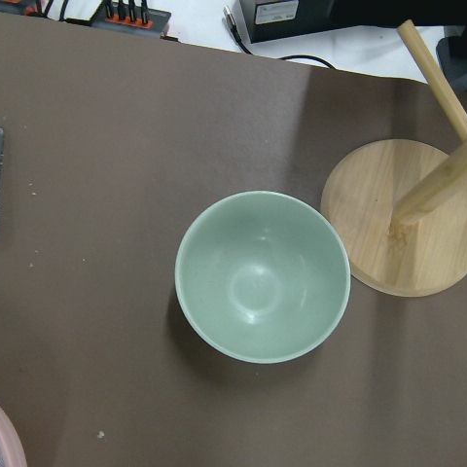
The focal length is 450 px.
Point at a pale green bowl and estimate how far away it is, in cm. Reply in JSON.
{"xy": [262, 271], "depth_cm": 38.9}
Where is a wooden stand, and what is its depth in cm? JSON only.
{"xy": [402, 203], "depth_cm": 38.6}
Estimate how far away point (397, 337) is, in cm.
38.8
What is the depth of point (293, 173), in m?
0.429
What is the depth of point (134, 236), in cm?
40.8
